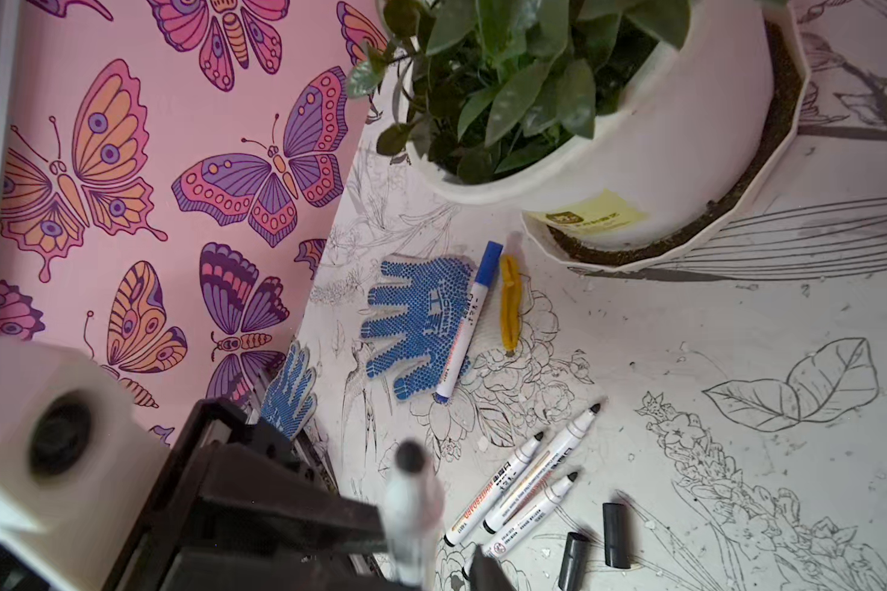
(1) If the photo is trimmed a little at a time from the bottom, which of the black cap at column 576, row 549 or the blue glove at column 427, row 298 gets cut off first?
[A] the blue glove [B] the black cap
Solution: B
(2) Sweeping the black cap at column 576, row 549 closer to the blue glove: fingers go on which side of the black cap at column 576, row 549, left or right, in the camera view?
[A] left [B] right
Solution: B
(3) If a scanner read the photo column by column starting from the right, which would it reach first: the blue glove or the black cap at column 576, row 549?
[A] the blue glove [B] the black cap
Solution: B
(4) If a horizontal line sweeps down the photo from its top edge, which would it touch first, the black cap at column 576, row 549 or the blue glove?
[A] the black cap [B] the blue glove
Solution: B
